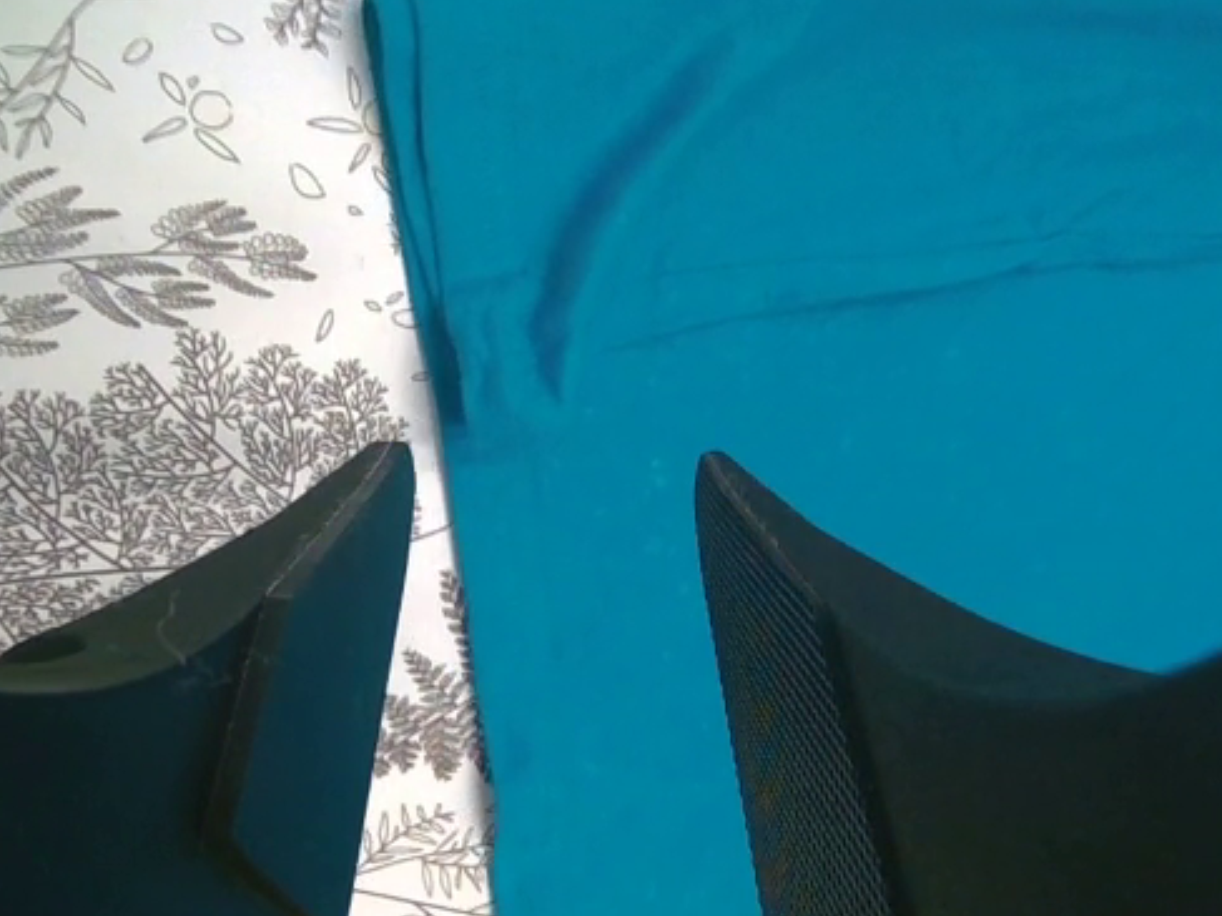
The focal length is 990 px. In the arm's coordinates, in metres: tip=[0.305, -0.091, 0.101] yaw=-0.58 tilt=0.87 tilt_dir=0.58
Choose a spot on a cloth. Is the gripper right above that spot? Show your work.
Cloth: pixel (979, 242)
Going straight down, the gripper lands at: (390, 392)
Error right in the image ≈ 0.177 m
Error up in the image ≈ 0.036 m
Image right, in the arm's axes = (cos(yaw), sin(yaw)) = (cos(-0.58), sin(-0.58)) = (0.836, -0.548)
Image up, in the arm's axes = (-sin(yaw), cos(yaw)) = (0.548, 0.836)
Move = error right · image right + error up · image up = 0.177 · (0.836, -0.548) + 0.036 · (0.548, 0.836) = (0.168, -0.067) m
Target = tip + move = (0.305, -0.091) + (0.168, -0.067) = (0.473, -0.158) m
Length of the move = √(0.168² + (-0.067)²) = 0.181 m
Lined up (within 0.02 m)? 0.181 ≥ 0.02, so no
